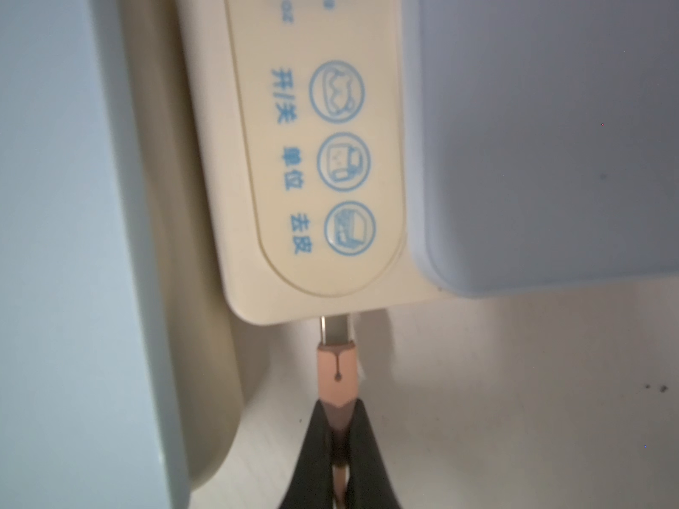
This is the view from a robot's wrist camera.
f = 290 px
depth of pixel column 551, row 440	11.4 centimeters.
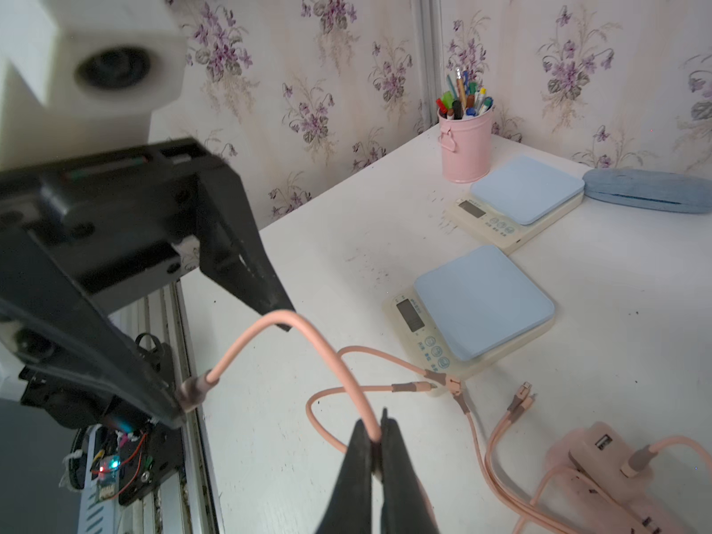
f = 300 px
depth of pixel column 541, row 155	54.9 centimeters.
